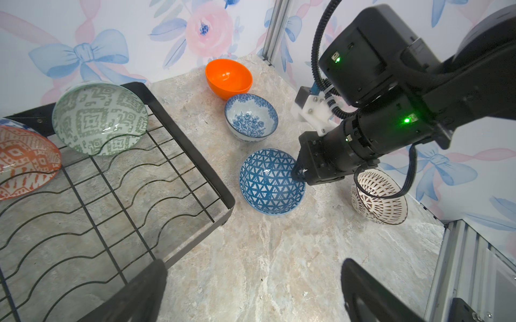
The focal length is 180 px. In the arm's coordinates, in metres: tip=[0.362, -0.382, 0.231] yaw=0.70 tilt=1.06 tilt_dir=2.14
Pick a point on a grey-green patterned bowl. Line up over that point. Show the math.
Grey-green patterned bowl: at (100, 120)
Where the gripper would land: (220, 285)
Offset right in the picture ≈ -0.230 m
Offset up in the picture ≈ 0.227 m
Picture right, in the arm's axes = (cos(yaw), sin(yaw)) = (cos(0.70), sin(0.70)) = (0.765, 0.644)
Picture up, in the arm's axes = (-sin(yaw), cos(yaw)) = (-0.644, 0.765)
Move = offset right × picture right + offset up × picture up = -0.230 × (0.765, 0.644) + 0.227 × (-0.644, 0.765) = (-0.322, 0.026) m
Goal = tip + move = (0.362, -0.382) + (-0.322, 0.026) = (0.040, -0.356) m
Distance to move = √((-0.322)² + 0.026²) = 0.323 m
Lined up already (within 0.02 m)? 0.323 ≥ 0.02, so no
